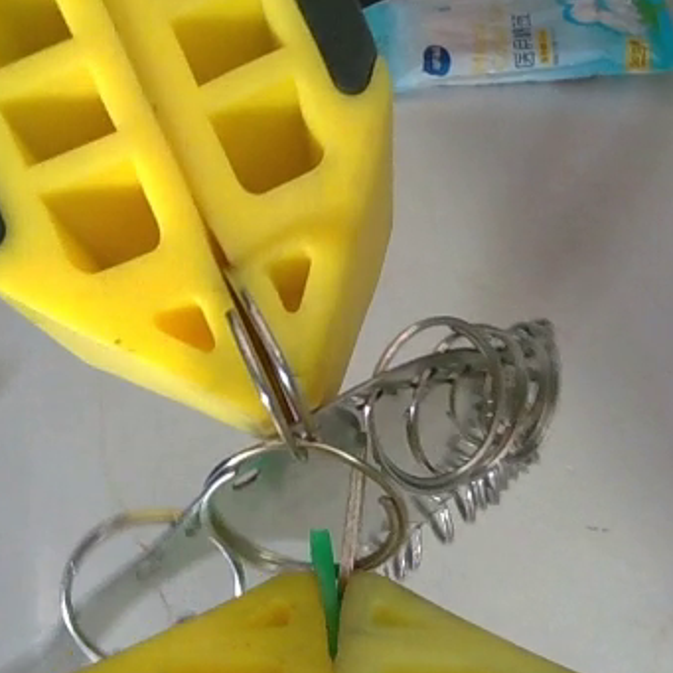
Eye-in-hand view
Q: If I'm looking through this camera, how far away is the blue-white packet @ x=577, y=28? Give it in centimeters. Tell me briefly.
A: Approximately 42cm.
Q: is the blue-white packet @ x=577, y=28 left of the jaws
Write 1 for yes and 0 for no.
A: 0
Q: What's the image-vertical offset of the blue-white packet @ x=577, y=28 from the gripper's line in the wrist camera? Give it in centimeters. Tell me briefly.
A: Looks like 3cm up.
